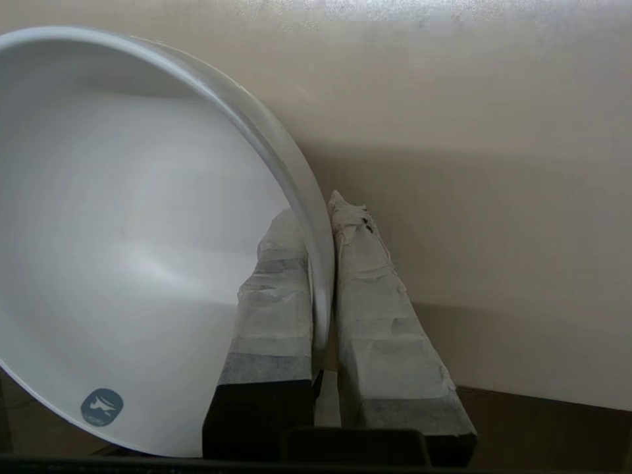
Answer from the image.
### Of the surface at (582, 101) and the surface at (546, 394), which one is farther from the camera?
surface at (546, 394)

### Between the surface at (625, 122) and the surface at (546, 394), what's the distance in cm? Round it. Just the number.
10

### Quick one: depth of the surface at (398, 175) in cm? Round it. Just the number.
15

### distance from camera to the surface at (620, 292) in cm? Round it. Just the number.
15

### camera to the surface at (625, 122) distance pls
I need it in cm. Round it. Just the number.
14

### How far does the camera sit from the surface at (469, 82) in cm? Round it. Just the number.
14

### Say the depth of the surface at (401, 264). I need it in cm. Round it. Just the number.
16

